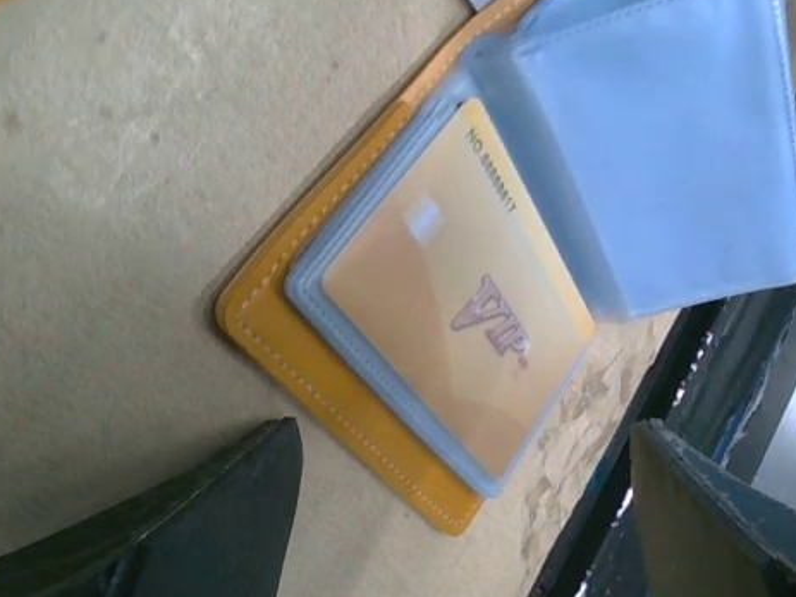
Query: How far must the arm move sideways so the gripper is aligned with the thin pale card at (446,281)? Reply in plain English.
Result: The left-right offset of the thin pale card at (446,281) with respect to the end effector is 0.4 centimetres to the left.
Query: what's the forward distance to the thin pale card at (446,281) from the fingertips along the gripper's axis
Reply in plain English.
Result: Counting only the direction the gripper points, the thin pale card at (446,281) is ahead of the jaw tips by 3.4 centimetres.
